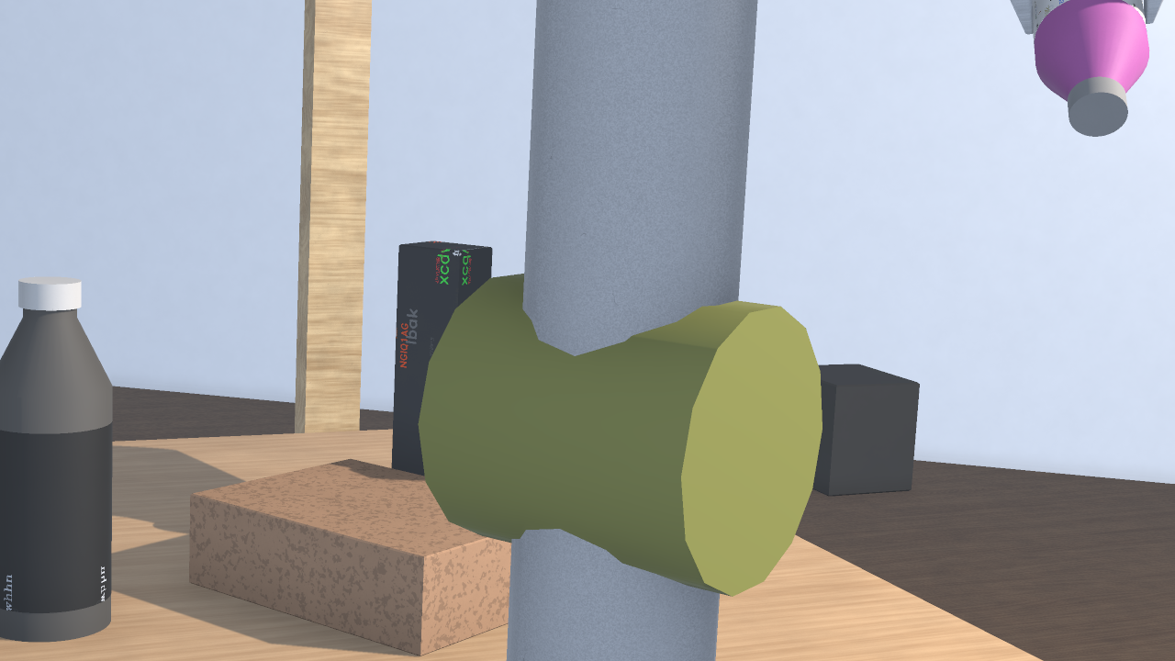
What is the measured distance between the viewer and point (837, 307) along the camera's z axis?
4406mm

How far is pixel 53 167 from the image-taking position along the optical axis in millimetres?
4814

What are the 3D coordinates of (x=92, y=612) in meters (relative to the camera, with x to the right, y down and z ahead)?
(-0.250, 0.143, 0.843)

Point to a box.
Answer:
(352, 554)

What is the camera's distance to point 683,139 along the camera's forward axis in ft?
1.736

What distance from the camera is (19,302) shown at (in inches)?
32.53

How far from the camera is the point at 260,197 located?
4697 mm

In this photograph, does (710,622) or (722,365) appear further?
(710,622)

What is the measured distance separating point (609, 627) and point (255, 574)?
1.309 ft

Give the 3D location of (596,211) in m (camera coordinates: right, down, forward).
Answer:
(0.003, -0.038, 0.534)

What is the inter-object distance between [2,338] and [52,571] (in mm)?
4351

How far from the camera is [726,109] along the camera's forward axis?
0.537 metres

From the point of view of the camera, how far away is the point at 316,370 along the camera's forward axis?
2953 millimetres

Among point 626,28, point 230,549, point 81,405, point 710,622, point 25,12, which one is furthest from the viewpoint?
point 25,12

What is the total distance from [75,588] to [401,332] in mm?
264

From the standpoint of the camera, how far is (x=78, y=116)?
15.671 ft

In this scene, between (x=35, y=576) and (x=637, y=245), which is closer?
(x=637, y=245)

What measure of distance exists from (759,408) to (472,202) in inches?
159.80
